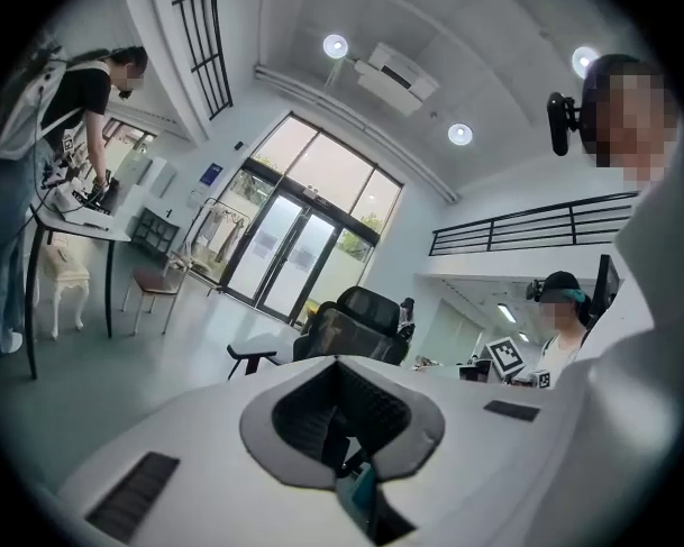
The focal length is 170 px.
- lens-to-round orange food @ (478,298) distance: not in frame
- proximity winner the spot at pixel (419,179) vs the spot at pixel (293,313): the spot at pixel (293,313)
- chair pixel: (355,319)
